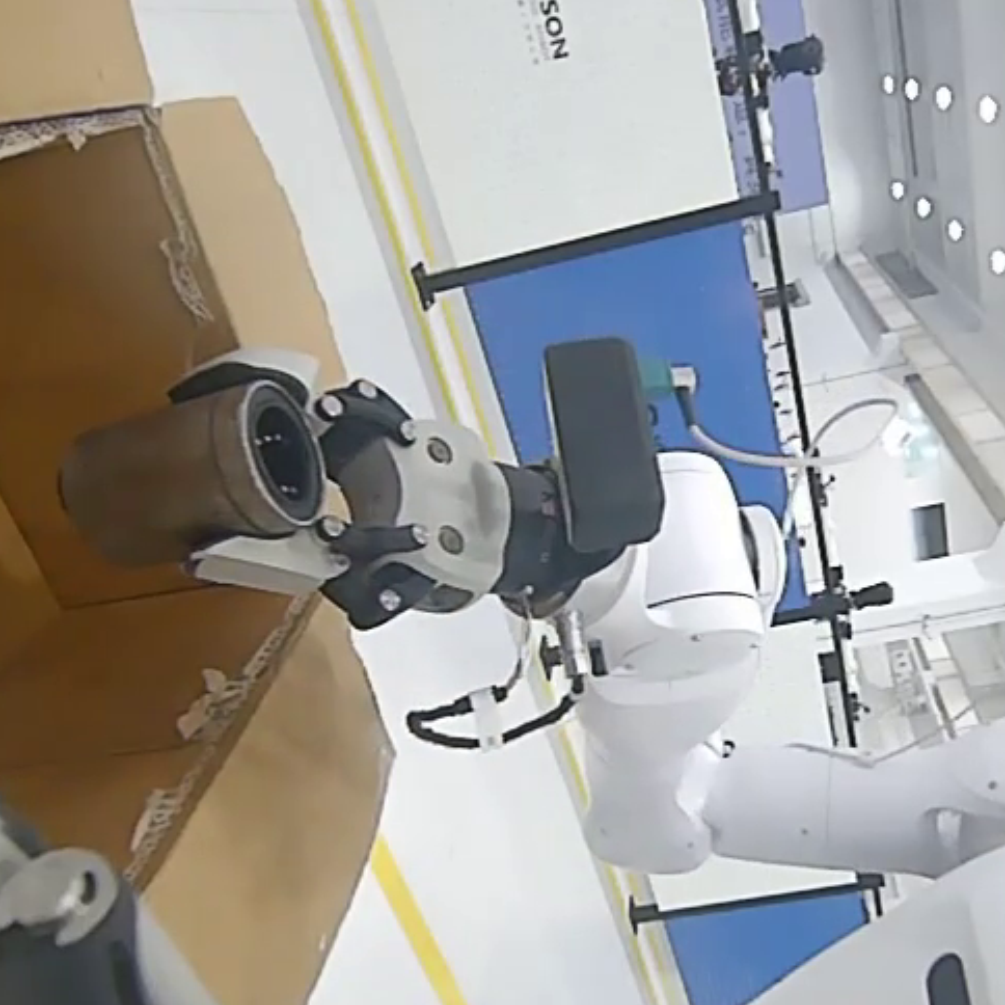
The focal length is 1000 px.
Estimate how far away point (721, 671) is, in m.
0.503
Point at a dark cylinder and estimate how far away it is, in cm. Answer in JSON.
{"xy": [173, 480], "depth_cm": 31.8}
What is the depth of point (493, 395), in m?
3.383
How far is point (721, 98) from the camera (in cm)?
286.3
